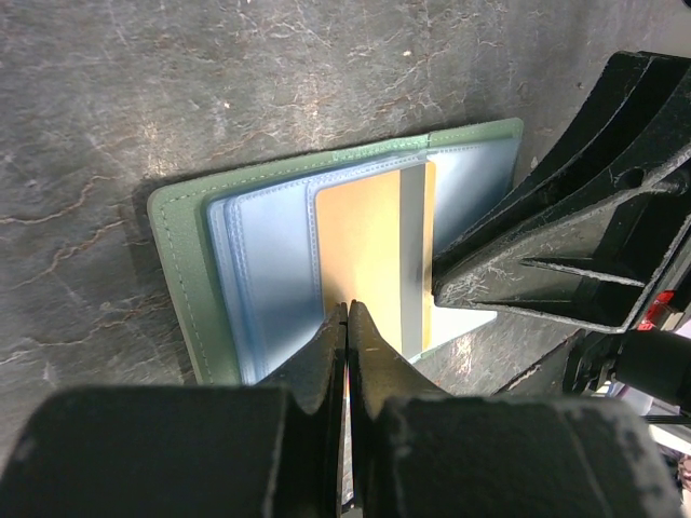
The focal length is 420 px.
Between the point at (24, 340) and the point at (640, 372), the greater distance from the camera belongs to the point at (640, 372).
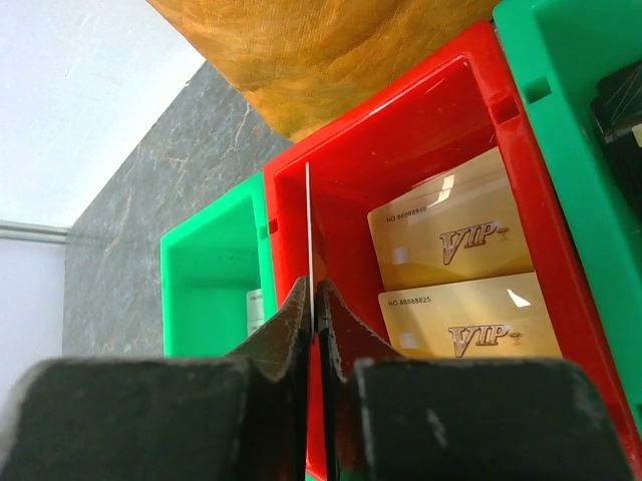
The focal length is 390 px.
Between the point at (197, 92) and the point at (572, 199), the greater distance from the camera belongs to the point at (197, 92).
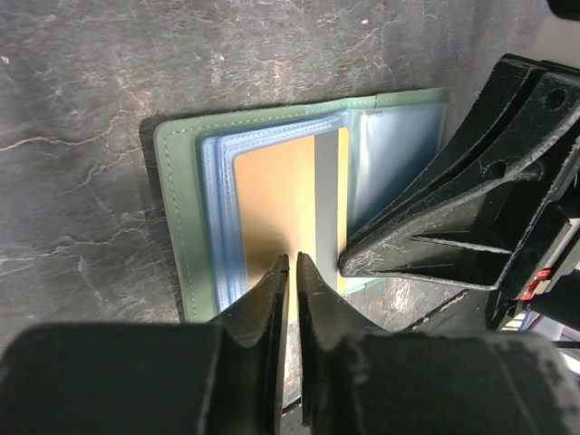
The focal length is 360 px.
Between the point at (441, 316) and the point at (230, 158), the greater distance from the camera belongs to the point at (441, 316).
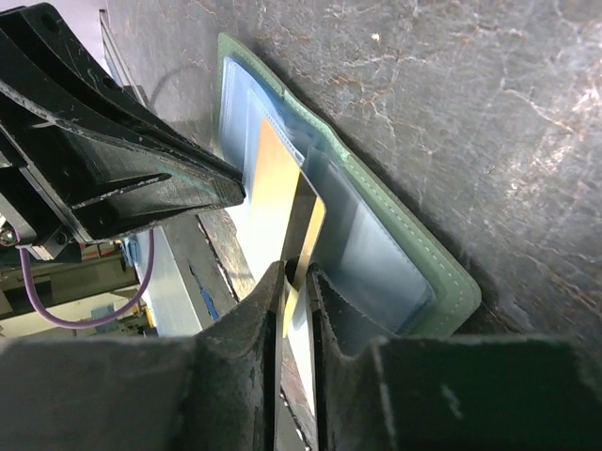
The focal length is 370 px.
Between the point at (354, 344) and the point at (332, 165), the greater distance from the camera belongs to the point at (332, 165).
